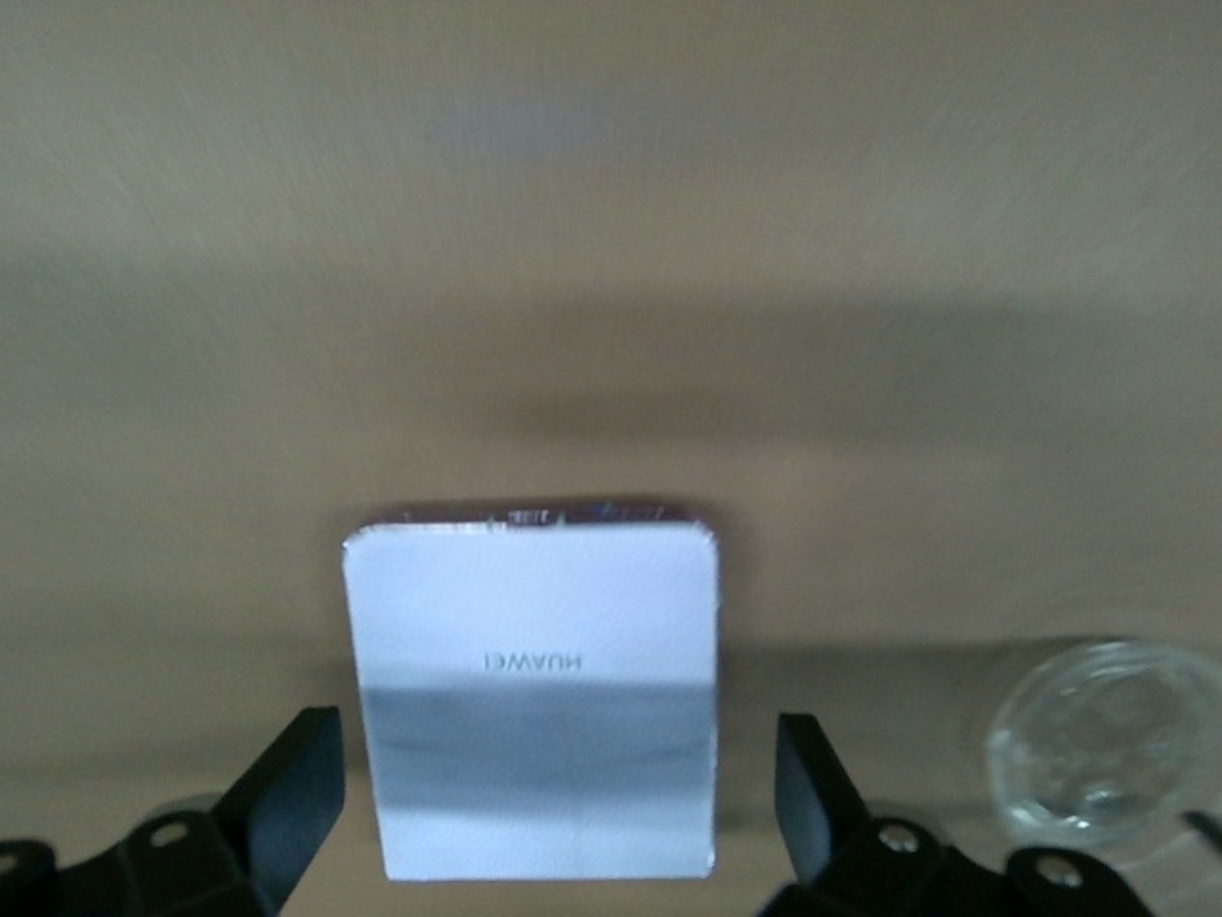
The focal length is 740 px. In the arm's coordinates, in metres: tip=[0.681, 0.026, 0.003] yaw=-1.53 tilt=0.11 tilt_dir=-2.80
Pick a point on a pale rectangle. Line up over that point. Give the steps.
Pale rectangle: at (531, 698)
Spot straight below the gripper: (567, 730)
Offset right in the picture ≈ -0.007 m
Offset up in the picture ≈ 0.014 m
Picture right, in the arm's axes = (cos(yaw), sin(yaw)) = (cos(-1.53), sin(-1.53)) = (0.041, -0.999)
Picture up, in the arm's axes = (-sin(yaw), cos(yaw)) = (0.999, 0.041)
Move = offset right × picture right + offset up × picture up = -0.007 × (0.041, -0.999) + 0.014 × (0.999, 0.041) = (0.014, 0.008) m
New position = tip + move = (0.681, 0.026) + (0.014, 0.008) = (0.695, 0.034) m
Distance to move = √(0.014² + 0.008²) = 0.016 m
Already lined up (within 0.02 m)? 0.016 < 0.02, so yes
